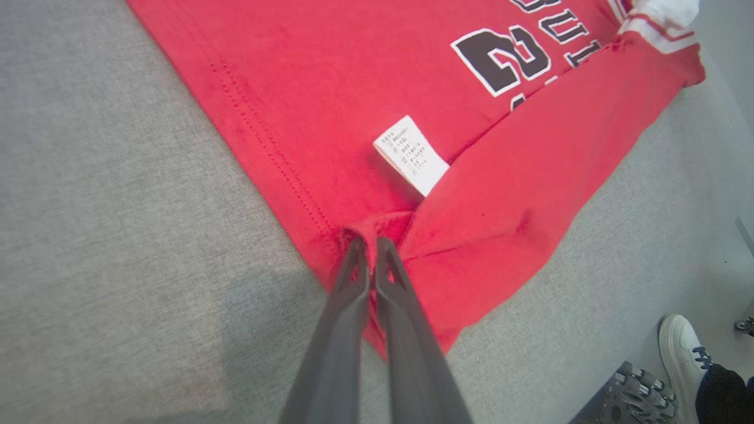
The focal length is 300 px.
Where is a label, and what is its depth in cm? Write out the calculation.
Pixel: (411, 154)
Endpoints: (388, 128), (437, 182)
Apparent size = sqrt((437 - 388)^2 + (182 - 128)^2) = 73 px
Real size: about 3.3 cm
Depth = focal length * real size / apparent size = 300 * 3.3 / 73 = 13.6 cm
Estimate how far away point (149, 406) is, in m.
0.093
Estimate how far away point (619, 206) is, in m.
0.214
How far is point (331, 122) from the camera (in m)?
0.138
